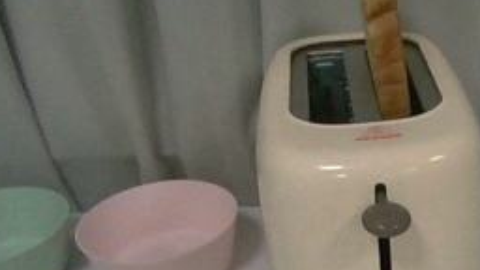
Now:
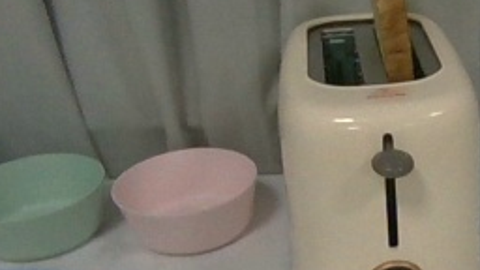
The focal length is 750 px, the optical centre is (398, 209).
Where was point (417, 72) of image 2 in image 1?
[414, 104]
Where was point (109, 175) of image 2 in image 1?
[78, 208]
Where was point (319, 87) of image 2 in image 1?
[303, 125]
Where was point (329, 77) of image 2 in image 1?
[314, 110]
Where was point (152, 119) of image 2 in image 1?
[123, 147]
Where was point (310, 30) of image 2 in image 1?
[294, 54]
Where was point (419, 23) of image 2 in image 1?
[416, 44]
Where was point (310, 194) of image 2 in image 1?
[292, 249]
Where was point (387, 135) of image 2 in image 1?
[379, 185]
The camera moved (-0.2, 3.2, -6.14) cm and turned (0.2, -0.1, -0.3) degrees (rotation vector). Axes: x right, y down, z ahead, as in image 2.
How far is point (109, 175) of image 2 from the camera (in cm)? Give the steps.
Match in image 1: (78, 208)
Lens distortion: small
Corrected for the turn = (78, 208) rotated by (-0.2, 0.1, 0.3) degrees = (80, 209)
Shift in y = 209 - 175 = 34 px
Pixels from centre = 209 - 209 = 0 px
Depth = (focal length × move down - pixels from centre × move ahead) / shift = (750 × 3.2 - 0 × (-6.14)) / 34 = (2400 - 0) / 34 = 2400 / 34 = 70.6 cm
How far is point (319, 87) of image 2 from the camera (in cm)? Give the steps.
Match in image 1: (303, 125)
Lens distortion: small
Corrected for the turn = (303, 125) rotated by (-0.2, 0.1, 0.3) degrees = (305, 127)
Shift in y = 127 - 87 = 40 px
Pixels from centre = 127 - 209 = -82 px
Depth = (focal length × move down - pixels from centre × move ahead) / shift = (750 × 3.2 - (-82) × (-6.14)) / 40 = (2400 - 503.48) / 40 = 1896.52 / 40 = 47.4 cm
